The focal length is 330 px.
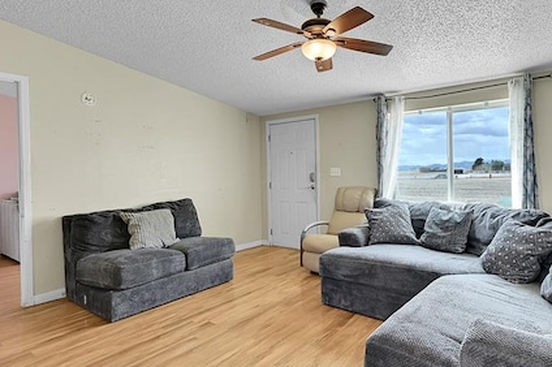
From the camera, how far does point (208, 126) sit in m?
5.18

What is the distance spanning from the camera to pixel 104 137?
4.10m

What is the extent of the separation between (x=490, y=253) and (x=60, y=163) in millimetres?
4170

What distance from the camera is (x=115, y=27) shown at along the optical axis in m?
3.34

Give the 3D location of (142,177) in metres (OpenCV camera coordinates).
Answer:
(-1.63, -0.09, 4.43)

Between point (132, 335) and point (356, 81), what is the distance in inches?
134

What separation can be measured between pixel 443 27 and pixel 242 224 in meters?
4.14

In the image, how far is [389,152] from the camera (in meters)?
4.34

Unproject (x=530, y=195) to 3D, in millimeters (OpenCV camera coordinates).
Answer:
(2743, 130, 3305)

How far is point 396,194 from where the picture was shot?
4.44 metres

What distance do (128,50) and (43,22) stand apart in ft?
2.36

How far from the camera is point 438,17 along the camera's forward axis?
2461 mm

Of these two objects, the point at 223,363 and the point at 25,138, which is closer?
the point at 223,363

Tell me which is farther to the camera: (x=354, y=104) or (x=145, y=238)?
(x=354, y=104)

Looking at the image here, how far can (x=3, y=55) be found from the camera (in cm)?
344

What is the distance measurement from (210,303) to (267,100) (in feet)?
9.59

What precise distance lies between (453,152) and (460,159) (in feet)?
0.37

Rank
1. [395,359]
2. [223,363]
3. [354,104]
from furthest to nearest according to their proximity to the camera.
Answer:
[354,104] > [223,363] > [395,359]

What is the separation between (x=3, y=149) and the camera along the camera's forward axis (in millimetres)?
5799

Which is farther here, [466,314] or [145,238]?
[145,238]

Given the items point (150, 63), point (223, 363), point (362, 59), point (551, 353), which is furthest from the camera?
point (150, 63)

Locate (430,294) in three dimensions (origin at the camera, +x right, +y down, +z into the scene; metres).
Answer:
(0.97, 0.69, 2.00)

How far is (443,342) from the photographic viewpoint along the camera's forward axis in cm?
147
